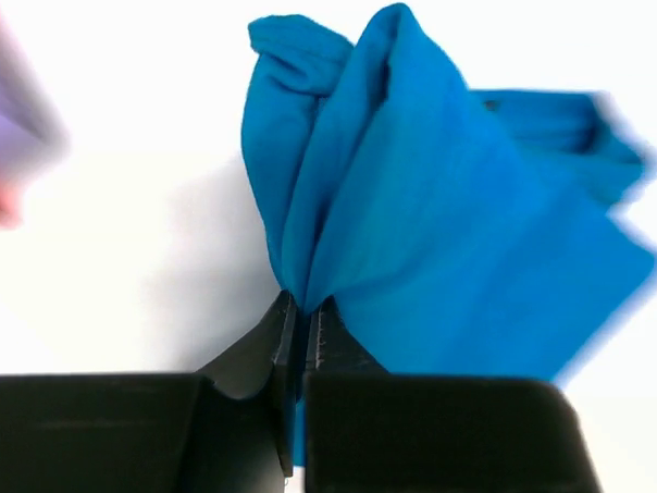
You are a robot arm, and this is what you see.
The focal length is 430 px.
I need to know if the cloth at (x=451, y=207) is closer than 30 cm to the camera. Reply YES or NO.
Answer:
YES
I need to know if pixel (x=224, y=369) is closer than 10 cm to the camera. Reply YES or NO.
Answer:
YES
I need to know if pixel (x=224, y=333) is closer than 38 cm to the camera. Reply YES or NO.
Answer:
YES
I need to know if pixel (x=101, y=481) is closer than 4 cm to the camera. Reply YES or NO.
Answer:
YES
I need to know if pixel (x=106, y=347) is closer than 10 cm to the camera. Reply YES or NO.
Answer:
NO
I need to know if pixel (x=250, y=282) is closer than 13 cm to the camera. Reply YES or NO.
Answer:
NO
